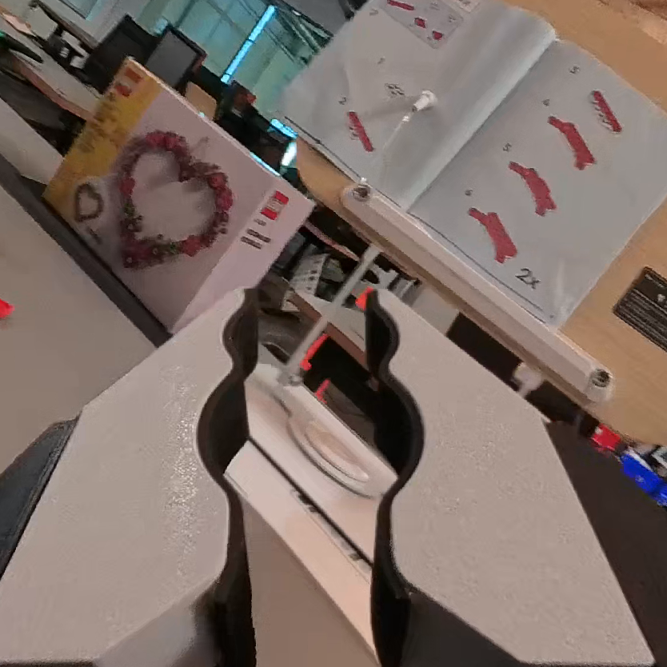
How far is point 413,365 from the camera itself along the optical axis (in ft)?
0.354

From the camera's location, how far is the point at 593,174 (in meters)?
0.439

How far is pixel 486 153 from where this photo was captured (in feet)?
1.449

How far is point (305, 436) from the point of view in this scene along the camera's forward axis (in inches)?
18.09

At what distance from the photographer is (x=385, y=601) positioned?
0.074 m

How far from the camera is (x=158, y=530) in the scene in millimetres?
77

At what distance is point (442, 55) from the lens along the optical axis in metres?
0.460

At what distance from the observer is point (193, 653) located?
70 millimetres
